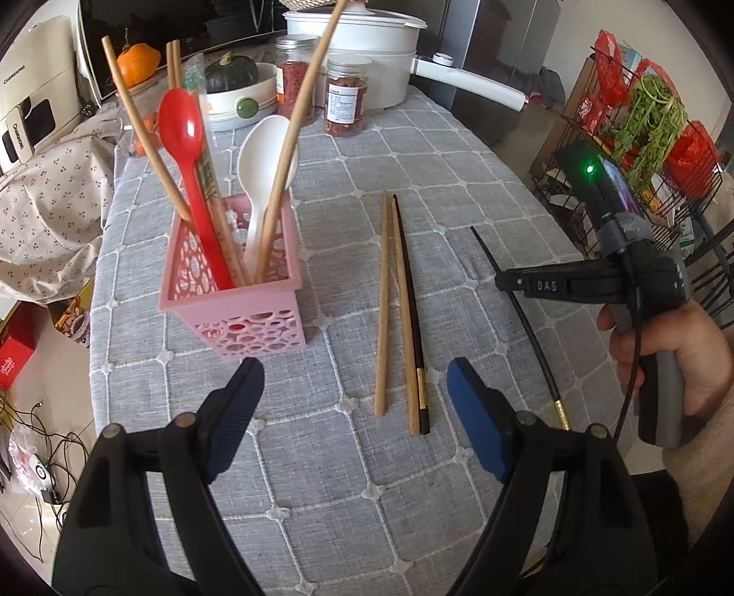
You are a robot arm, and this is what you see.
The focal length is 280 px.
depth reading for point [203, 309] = 12.9 centimeters
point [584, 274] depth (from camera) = 11.9 centimeters
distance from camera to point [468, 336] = 22.9 centimeters
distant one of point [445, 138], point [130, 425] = point [445, 138]
